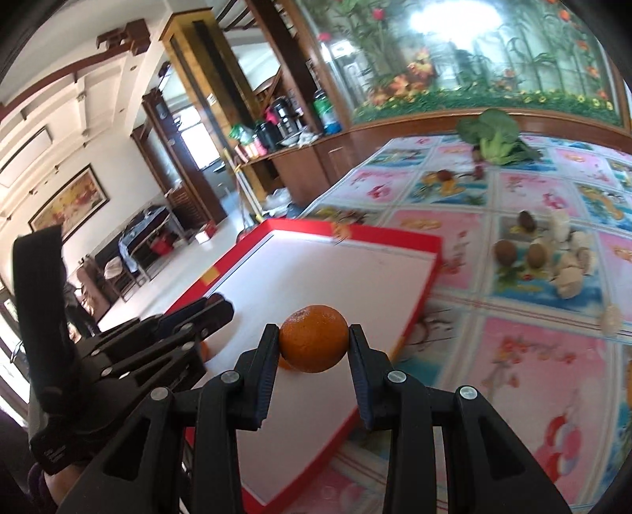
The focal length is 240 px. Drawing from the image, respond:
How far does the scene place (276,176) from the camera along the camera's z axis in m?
2.118

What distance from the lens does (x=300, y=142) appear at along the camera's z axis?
4.612ft

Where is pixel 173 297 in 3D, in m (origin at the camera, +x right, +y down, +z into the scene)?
(-1.420, 0.308, 2.175)

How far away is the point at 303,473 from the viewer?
0.323ft

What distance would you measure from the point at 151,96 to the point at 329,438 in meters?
4.151

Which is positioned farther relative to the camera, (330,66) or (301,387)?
(330,66)

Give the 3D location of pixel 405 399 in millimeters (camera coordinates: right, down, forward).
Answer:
(28, 40, 63)

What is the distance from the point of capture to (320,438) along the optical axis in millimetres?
131

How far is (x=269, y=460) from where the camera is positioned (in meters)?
0.126

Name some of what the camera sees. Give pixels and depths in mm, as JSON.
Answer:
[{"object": "orange", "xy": [314, 338], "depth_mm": 102}]

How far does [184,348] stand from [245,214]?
7.669ft

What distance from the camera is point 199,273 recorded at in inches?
92.66

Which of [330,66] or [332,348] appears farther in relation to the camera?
[330,66]

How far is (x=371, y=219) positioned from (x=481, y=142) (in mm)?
264

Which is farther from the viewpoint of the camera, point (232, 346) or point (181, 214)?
point (181, 214)

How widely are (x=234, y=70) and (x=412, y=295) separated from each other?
2.421 m

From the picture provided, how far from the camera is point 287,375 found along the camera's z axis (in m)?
0.180

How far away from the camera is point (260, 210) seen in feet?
7.021
